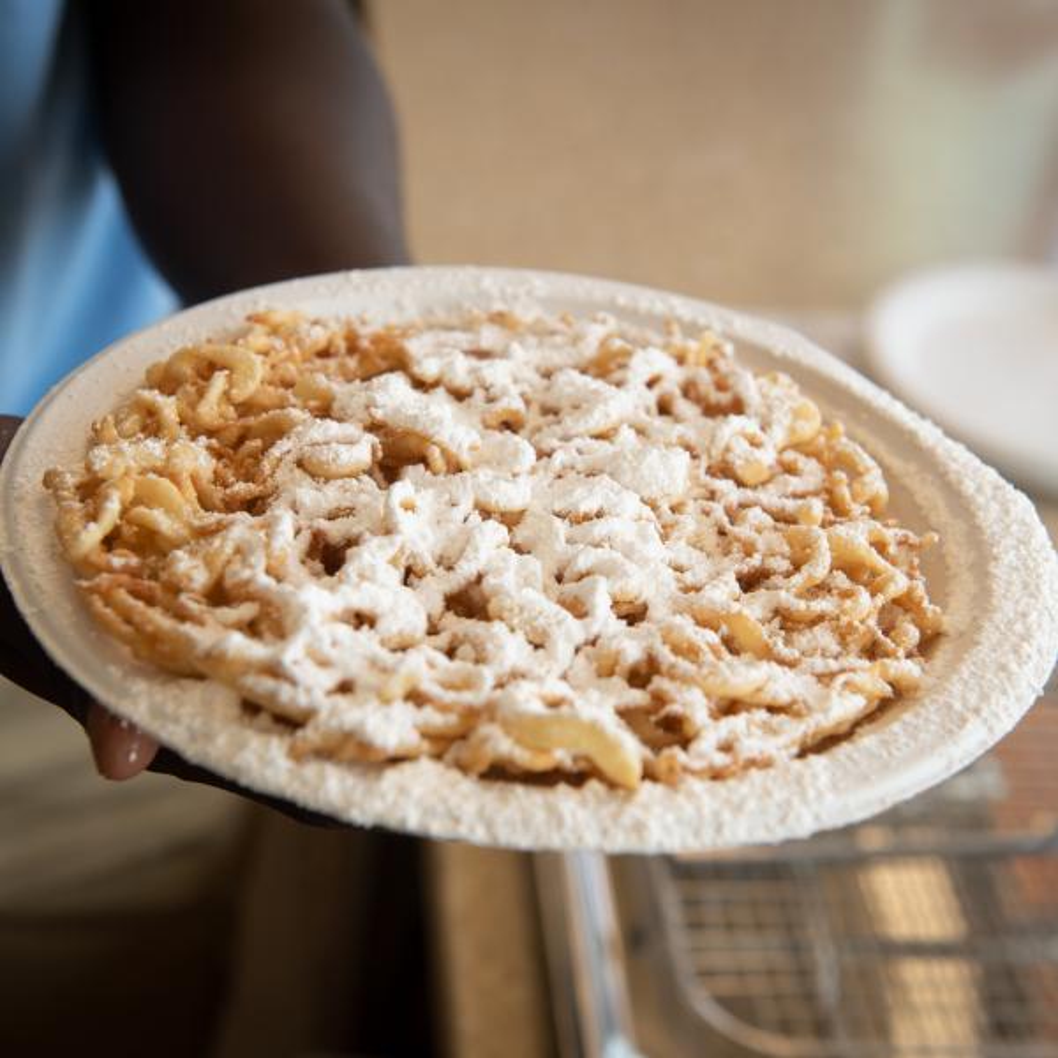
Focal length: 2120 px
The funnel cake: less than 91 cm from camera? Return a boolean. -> true
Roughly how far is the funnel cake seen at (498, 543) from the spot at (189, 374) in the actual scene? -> The distance is about 8.6 cm.
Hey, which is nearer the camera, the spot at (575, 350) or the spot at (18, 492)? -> The spot at (18, 492), it seems.
